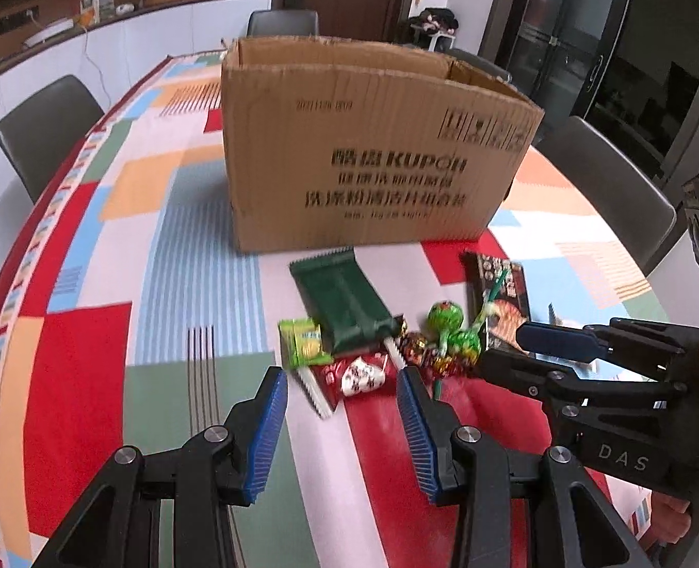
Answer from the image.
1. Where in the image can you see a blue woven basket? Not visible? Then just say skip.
skip
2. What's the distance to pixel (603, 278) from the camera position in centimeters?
Relative to the camera, pixel (603, 278) sits at a depth of 30.8 cm.
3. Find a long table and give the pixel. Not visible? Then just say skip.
(87, 264)
